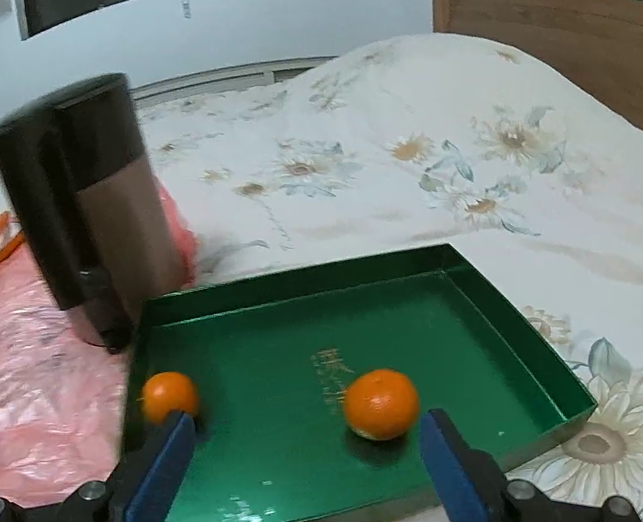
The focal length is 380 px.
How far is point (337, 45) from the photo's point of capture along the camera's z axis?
1849 millimetres

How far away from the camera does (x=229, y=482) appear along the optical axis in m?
0.192

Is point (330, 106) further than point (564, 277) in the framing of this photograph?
Yes

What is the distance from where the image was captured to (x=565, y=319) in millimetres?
287

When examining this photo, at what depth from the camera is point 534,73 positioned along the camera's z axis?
65.8cm

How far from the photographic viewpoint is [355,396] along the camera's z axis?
0.689ft

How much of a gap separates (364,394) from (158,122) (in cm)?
116.4

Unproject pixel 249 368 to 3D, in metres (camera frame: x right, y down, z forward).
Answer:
(-0.055, 0.081, 0.273)

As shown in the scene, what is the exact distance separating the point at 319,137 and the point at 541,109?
17.48 inches

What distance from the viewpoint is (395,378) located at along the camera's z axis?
0.213 m

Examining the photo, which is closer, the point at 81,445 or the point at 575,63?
the point at 81,445

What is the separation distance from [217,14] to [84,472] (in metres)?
2.048

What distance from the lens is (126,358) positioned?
28.9 centimetres

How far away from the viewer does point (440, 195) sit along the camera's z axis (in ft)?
1.636

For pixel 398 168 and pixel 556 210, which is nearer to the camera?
pixel 556 210

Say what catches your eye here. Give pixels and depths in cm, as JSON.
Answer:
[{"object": "pink sheet", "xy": [31, 381], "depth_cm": 25.6}, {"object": "bigger orange", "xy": [382, 404], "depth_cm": 20.0}, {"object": "tall dark can", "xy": [86, 199], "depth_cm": 24.8}, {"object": "smaller orange", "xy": [170, 396], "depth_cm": 21.1}, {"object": "green tray", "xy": [495, 300], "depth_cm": 29.5}, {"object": "flowered bedspread", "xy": [500, 162], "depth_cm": 54.7}]

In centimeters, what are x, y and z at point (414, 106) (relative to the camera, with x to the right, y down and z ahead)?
(18.6, -31.3, 69.1)

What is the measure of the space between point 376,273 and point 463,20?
1.527 m
